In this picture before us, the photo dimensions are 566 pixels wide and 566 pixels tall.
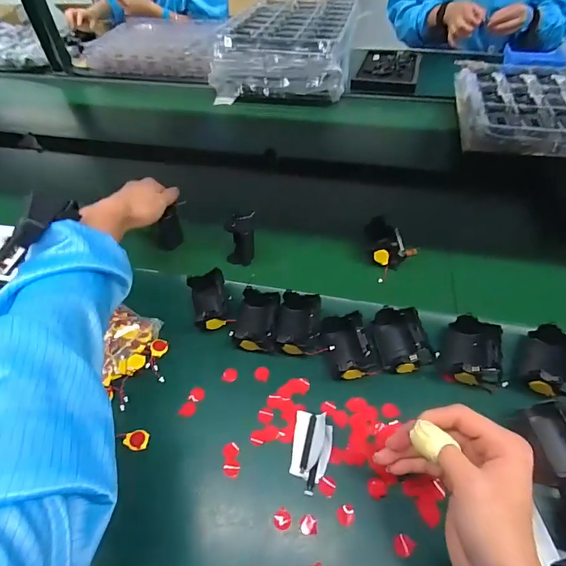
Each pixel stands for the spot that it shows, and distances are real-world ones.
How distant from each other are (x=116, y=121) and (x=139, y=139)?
78mm

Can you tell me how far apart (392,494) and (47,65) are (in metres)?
1.287

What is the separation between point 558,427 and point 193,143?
1.192m

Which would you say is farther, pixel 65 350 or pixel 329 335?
pixel 329 335

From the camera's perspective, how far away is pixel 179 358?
1.495ft

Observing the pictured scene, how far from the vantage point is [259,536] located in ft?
1.135

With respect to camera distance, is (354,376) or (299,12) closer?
(354,376)

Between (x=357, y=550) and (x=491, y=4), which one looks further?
(x=491, y=4)

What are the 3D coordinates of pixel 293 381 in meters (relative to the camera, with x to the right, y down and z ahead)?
(0.012, 0.112, 0.436)

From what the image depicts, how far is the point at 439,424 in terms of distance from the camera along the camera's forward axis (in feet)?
1.042

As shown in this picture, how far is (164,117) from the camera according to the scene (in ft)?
3.865

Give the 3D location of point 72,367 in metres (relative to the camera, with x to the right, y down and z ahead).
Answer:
(-0.147, 0.059, 0.269)

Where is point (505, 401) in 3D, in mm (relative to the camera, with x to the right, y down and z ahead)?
(237, 126, 410)

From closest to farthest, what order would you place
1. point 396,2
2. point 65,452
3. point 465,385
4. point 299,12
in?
point 65,452 → point 465,385 → point 299,12 → point 396,2

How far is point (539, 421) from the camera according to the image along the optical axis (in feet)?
1.279

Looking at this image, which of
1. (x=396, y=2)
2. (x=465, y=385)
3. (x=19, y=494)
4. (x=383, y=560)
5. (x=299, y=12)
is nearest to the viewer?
(x=19, y=494)

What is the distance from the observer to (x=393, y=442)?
0.334 metres

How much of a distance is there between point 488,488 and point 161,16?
1.481 m

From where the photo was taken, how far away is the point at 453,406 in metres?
0.317

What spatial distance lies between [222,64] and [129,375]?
30.60 inches

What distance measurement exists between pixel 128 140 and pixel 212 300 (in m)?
0.935

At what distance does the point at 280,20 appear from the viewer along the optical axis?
96.4cm

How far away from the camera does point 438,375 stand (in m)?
0.431
